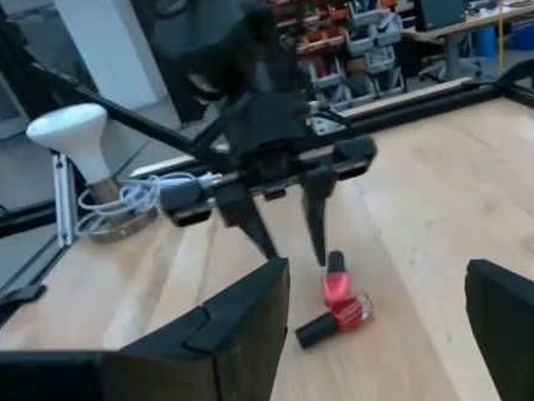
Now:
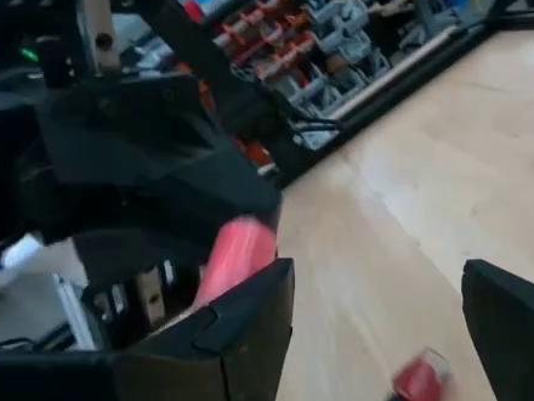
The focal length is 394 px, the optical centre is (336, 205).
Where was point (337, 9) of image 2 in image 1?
[377, 18]
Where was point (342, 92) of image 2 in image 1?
[353, 95]
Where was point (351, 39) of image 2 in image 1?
[379, 50]
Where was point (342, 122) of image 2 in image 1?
[350, 122]
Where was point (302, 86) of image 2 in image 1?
[319, 76]
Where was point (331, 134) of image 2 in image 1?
[338, 127]
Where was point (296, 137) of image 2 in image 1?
[307, 119]
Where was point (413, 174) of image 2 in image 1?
[394, 183]
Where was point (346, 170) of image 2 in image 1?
hidden
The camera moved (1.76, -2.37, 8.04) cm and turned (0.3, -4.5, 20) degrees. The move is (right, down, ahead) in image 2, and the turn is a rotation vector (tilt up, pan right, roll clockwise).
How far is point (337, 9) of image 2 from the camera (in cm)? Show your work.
Match in image 1: (377, 18)
Lens distortion: small
With the camera's turn undone = (377, 18) rotated by (-0.3, 4.5, -20) degrees = (341, 12)
Disparity in x = 341 - 337 = 4 px, too small to triangulate
Depth ~ 198.9 cm
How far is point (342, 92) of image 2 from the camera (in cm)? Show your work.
Match in image 1: (353, 95)
Lens distortion: small
With the camera's turn undone = (353, 95) rotated by (-0.3, 4.5, -20) degrees = (345, 92)
Disparity in x = 345 - 342 = 3 px, too small to triangulate
Depth ~ 220.9 cm
